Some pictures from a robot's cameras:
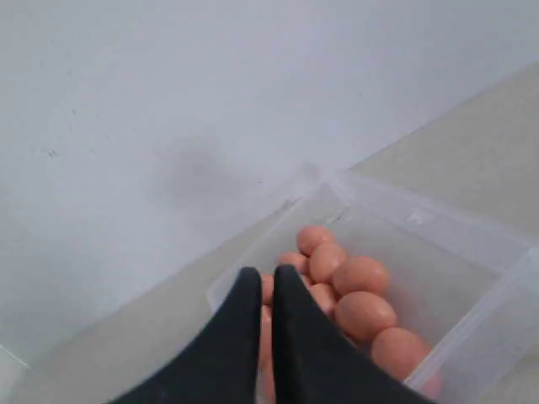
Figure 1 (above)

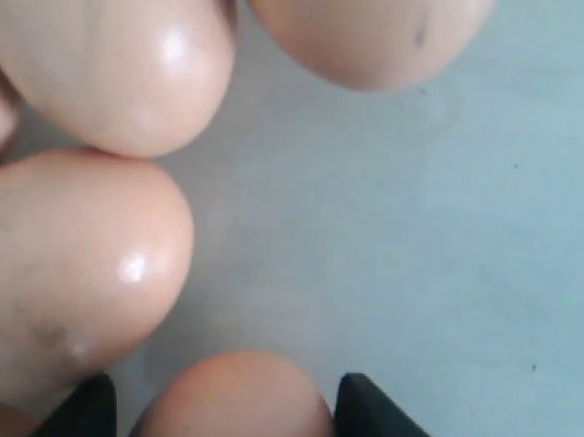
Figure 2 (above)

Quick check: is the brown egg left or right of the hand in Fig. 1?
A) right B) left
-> A
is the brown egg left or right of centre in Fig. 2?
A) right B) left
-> B
